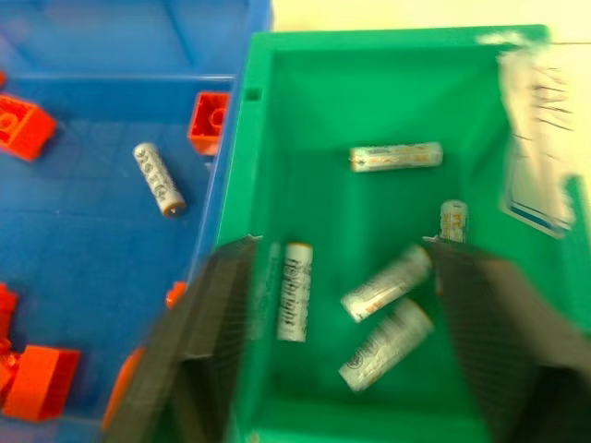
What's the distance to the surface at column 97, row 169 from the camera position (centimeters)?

24.0cm

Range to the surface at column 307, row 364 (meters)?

0.181m

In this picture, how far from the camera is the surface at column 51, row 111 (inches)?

10.2in

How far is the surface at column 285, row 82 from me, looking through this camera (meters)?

0.171m

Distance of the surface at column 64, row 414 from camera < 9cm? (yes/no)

no

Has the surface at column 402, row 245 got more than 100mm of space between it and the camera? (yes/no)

yes

